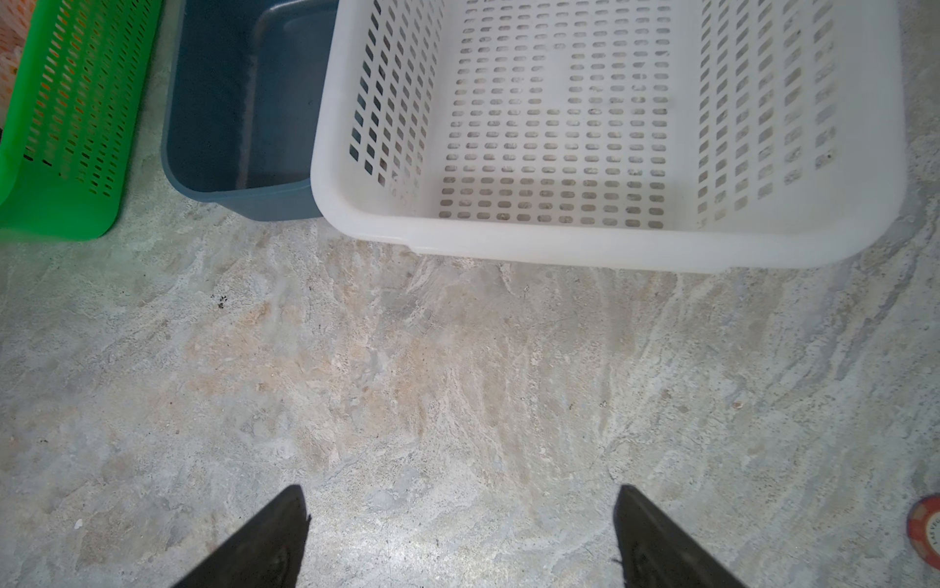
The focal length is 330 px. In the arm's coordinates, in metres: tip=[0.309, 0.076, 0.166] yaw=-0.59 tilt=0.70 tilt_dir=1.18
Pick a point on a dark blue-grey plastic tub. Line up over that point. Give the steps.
Dark blue-grey plastic tub: pixel (252, 47)
Going straight down, the gripper lands at: (492, 432)
Gap right in the image ≈ -0.234 m
Gap up in the image ≈ 0.343 m
Image right, in the arm's axes = (cos(yaw), sin(yaw)) = (cos(-0.59), sin(-0.59)) = (0.831, -0.556)
Image up, in the arm's axes = (-sin(yaw), cos(yaw)) = (0.556, 0.831)
Move = gap right × image right + gap up × image up = -0.234 × (0.831, -0.556) + 0.343 × (0.556, 0.831) = (-0.004, 0.415) m
Goal = tip + move = (0.309, 0.076) + (-0.004, 0.415) = (0.305, 0.491) m
Distance to move = √((-0.004)² + 0.415²) = 0.415 m
Lined up before the move (within 0.02 m)? 0.415 ≥ 0.02, so no
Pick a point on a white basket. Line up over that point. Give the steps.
White basket: pixel (680, 135)
Going straight down, the gripper lands at: (492, 432)
Gap right in the image ≈ 0.144 m
Gap up in the image ≈ 0.201 m
Image right, in the arm's axes = (cos(yaw), sin(yaw)) = (cos(-0.59), sin(-0.59)) = (0.831, -0.556)
Image up, in the arm's axes = (-sin(yaw), cos(yaw)) = (0.556, 0.831)
Move = gap right × image right + gap up × image up = 0.144 × (0.831, -0.556) + 0.201 × (0.556, 0.831) = (0.231, 0.087) m
Goal = tip + move = (0.309, 0.076) + (0.231, 0.087) = (0.540, 0.163) m
Distance to move = √(0.231² + 0.087²) = 0.247 m
Lined up before the move (within 0.02 m)? 0.247 ≥ 0.02, so no
